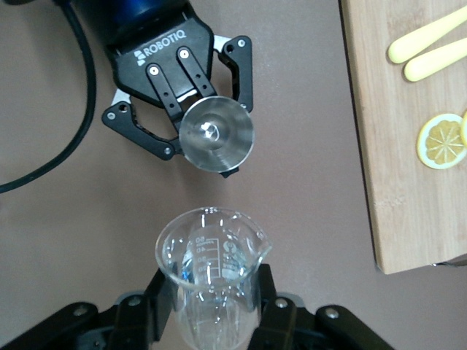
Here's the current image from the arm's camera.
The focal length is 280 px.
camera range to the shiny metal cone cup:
6.8 inches
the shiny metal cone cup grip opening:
1.7 inches
